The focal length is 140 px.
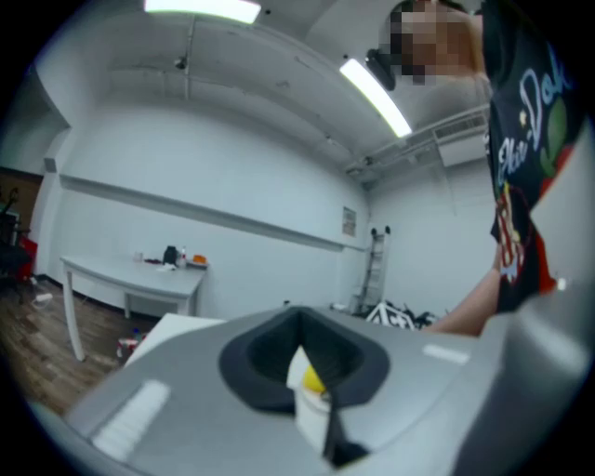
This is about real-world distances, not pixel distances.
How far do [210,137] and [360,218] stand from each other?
10.075 ft

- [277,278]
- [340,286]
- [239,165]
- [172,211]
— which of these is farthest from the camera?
[340,286]

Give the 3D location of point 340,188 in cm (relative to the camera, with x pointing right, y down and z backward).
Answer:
(84.2, -97.3, -266.2)

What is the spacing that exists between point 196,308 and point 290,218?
1691 millimetres

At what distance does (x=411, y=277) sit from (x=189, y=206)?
3542 millimetres

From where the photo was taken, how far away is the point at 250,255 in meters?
1.80

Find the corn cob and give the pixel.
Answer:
[313, 380]

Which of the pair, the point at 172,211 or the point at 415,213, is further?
the point at 415,213

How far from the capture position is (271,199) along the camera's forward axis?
188.3 centimetres

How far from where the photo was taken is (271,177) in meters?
1.90

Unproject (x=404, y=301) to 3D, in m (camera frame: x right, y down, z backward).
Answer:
(1.883, 1.155, -2.006)

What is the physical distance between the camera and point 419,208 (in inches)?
82.37

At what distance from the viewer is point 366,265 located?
2778 mm

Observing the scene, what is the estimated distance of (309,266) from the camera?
88.89 inches

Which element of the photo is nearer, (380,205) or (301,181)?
(301,181)

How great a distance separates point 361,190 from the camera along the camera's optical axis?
3059mm

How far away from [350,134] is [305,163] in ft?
3.33

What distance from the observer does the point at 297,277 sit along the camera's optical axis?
2136 mm
